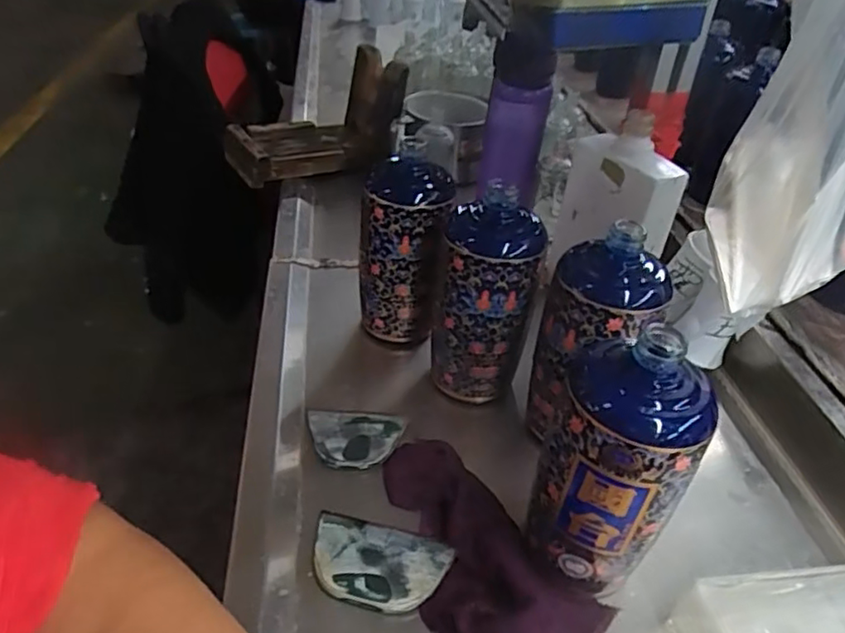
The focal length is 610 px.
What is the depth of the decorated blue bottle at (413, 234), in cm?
56.3
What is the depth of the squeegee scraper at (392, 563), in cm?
40.5
